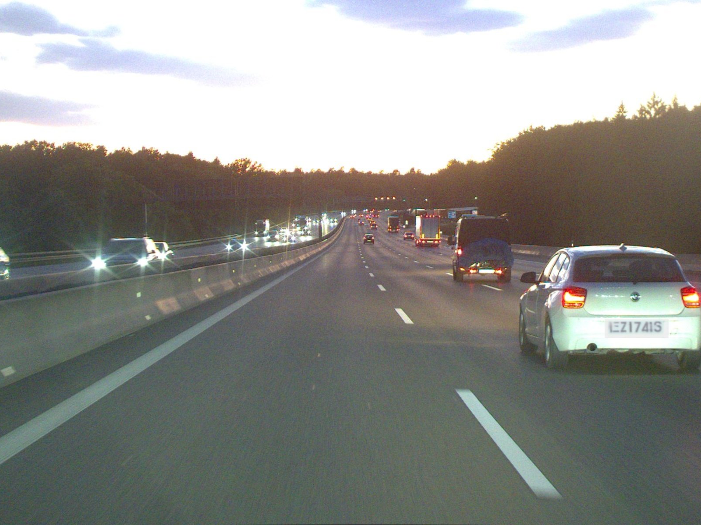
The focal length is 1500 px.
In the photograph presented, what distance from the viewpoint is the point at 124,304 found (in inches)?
904

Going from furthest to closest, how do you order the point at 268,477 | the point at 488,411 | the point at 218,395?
the point at 218,395
the point at 488,411
the point at 268,477

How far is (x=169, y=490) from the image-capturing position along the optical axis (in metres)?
8.91

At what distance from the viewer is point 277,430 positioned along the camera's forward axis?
11533 millimetres

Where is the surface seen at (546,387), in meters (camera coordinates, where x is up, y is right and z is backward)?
(-1.23, 1.93, -14.77)

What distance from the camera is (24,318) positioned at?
16316 mm

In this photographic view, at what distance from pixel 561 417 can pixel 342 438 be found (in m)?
2.18

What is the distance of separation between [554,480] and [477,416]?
3.22 metres

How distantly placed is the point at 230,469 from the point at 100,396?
182 inches

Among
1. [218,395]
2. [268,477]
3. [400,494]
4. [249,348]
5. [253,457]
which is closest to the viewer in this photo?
[400,494]

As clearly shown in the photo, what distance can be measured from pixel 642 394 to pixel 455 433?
3312 millimetres

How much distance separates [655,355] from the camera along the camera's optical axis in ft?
50.1

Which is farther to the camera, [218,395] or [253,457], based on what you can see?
[218,395]

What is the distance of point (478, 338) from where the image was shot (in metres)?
21.6

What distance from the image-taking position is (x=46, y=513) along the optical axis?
8201mm

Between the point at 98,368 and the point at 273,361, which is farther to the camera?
the point at 273,361

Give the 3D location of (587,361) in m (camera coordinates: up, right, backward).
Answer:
(-1.02, 2.48, -15.68)

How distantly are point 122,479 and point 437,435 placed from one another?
2854mm

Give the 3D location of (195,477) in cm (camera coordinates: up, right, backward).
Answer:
(-132, -96, -930)

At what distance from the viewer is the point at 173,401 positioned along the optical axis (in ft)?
44.6

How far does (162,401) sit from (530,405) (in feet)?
10.8

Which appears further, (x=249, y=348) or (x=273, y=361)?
(x=249, y=348)

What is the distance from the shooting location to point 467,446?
1073cm
